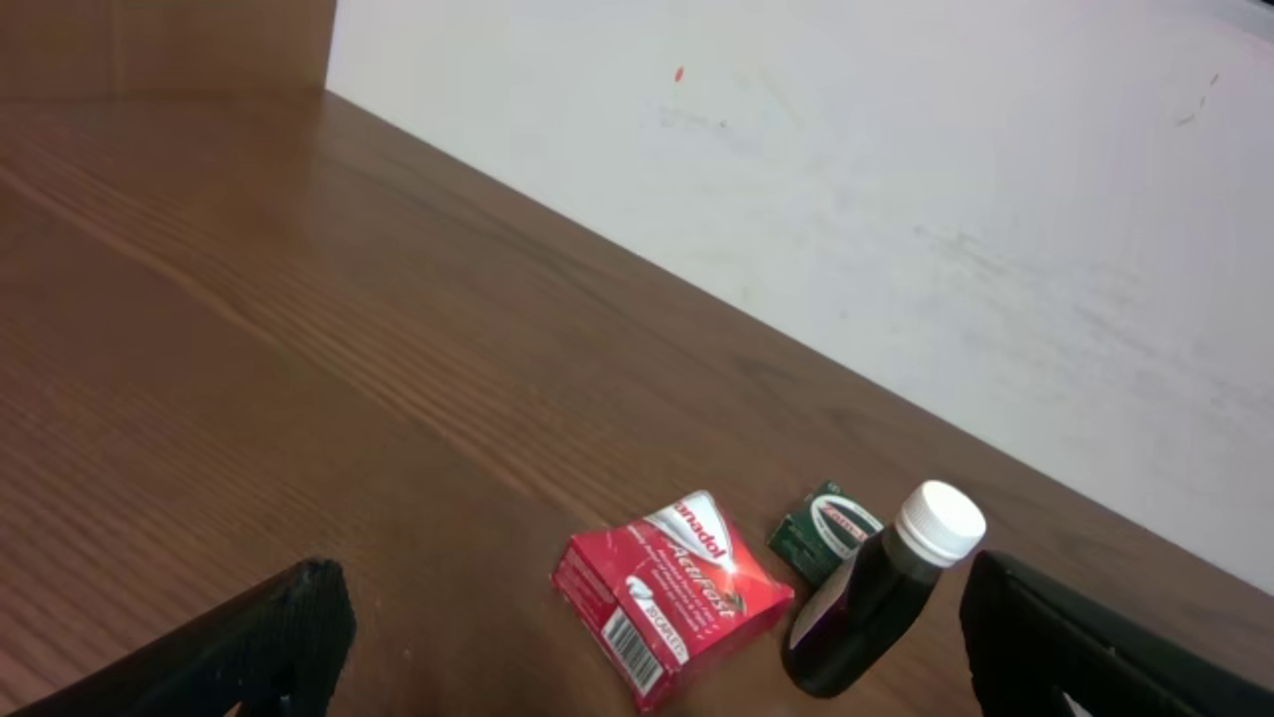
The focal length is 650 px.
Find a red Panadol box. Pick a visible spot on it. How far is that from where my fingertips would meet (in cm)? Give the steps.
Where the fingertips would meet: at (635, 590), depth ≈ 9.5 cm
Red Panadol box: at (673, 596), depth ≈ 26.7 cm
Ahead = object depth − fingertip depth = 26.7 − 9.5 = 17.2 cm
Right of the fingertips ≈ 1.4 cm
Down from the fingertips ≈ 6.4 cm
Straight-line distance = √(ahead² + right² + down²) = √(17.2² + 1.4² + 6.4²) = 18.4 cm
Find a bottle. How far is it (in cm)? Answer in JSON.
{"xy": [864, 606], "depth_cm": 27.4}
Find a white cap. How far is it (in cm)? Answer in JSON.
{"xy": [940, 520], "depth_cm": 25.7}
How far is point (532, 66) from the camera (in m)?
0.61
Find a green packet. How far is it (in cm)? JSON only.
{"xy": [821, 534], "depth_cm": 35.6}
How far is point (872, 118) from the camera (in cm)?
52.7
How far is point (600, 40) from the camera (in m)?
0.58
